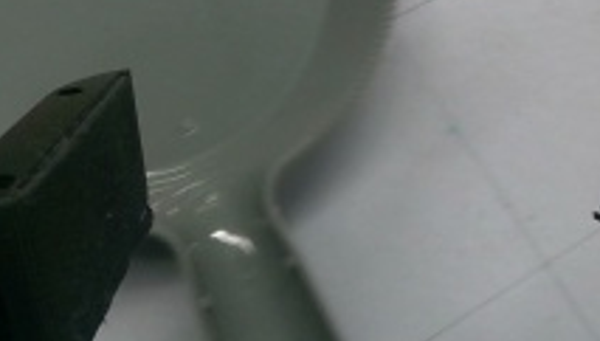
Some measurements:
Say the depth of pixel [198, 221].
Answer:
18 cm
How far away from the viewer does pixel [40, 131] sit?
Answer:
8 cm
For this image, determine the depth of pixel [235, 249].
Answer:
17 cm
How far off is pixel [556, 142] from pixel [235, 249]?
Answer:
10 cm
